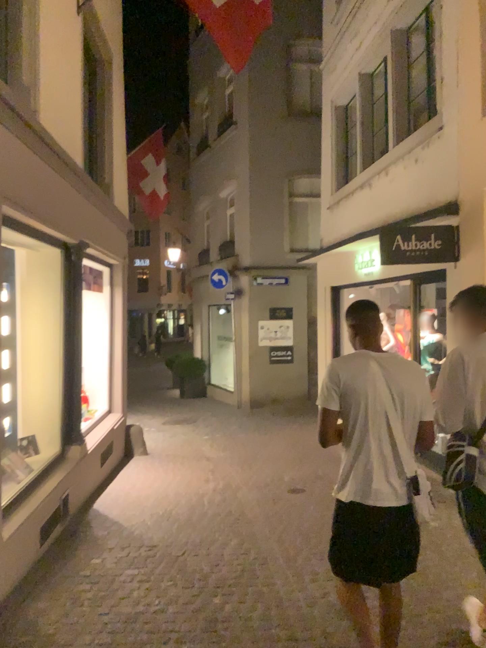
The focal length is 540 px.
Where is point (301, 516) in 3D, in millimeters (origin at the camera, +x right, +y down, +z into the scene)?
(535, 1802, 4902)

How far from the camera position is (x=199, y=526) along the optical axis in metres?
4.61

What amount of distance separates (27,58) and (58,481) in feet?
10.9

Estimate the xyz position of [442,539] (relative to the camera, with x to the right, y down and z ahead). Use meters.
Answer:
(1.54, 1.70, 4.16)

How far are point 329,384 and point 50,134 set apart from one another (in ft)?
10.8

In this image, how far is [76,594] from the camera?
11.1 feet

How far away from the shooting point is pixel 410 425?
234 centimetres

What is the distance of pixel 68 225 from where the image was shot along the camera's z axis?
471cm

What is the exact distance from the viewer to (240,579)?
3.63m

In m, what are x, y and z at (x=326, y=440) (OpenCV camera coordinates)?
(0.37, 0.54, 2.35)

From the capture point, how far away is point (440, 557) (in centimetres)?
386

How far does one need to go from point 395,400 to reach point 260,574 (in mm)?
2057

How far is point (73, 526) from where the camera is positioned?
177 inches

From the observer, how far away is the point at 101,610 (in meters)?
3.19

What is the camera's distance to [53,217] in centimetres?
428

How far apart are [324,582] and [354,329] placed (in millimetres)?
2069
